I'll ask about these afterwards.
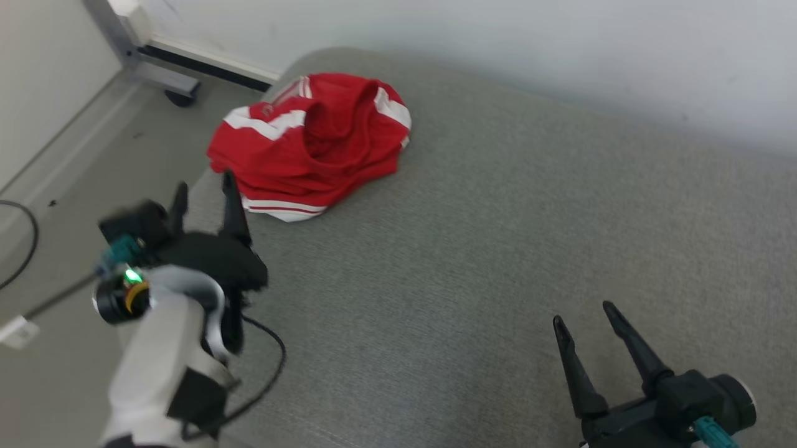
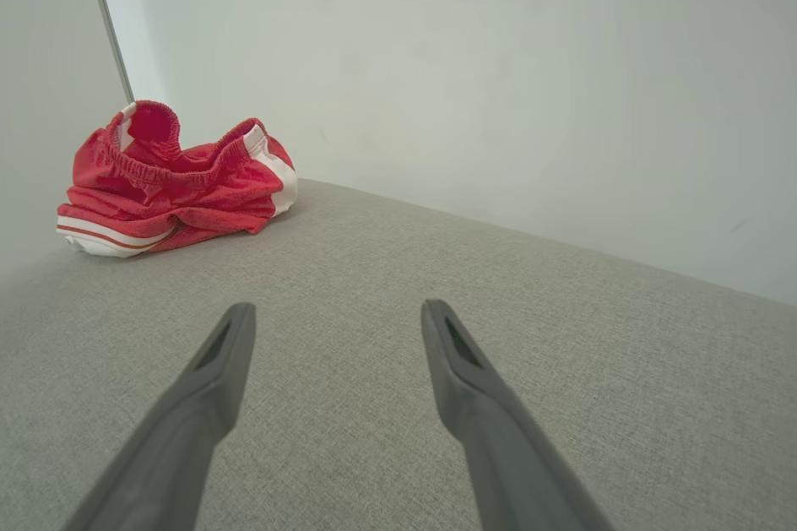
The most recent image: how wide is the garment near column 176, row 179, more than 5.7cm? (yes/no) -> Yes
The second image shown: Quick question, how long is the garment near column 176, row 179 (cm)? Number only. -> 21.6
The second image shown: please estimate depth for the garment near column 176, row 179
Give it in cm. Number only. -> 35.2
